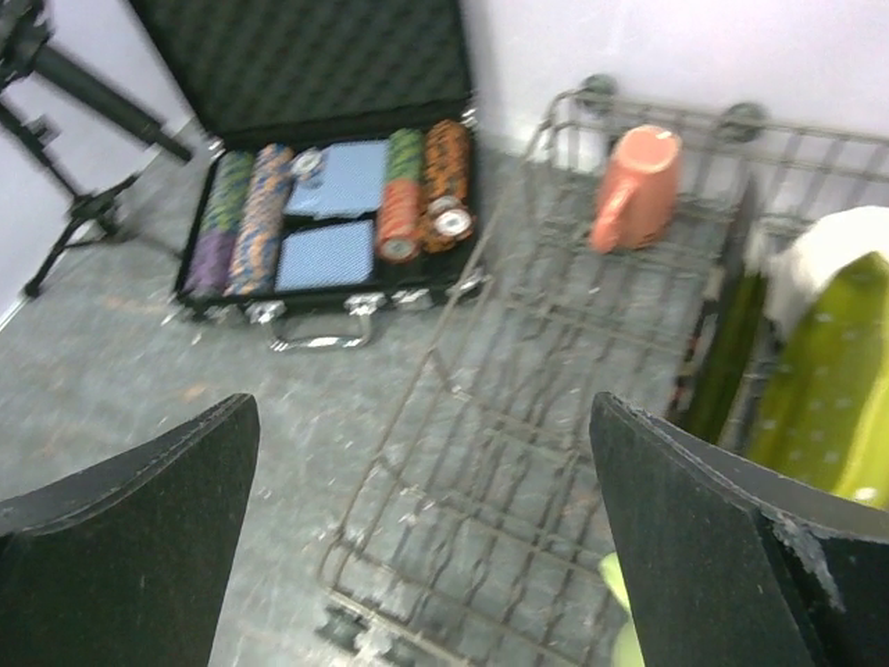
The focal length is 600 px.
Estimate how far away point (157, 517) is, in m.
0.094
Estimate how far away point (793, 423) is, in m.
0.391
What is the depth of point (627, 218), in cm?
49.0
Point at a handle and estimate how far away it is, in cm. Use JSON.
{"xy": [607, 229], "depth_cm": 48.0}
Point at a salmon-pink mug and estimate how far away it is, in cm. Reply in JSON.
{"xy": [639, 184], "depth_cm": 46.4}
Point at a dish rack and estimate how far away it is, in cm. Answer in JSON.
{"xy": [460, 577], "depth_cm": 43.4}
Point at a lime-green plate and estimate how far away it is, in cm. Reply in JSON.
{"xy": [824, 389], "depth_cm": 36.4}
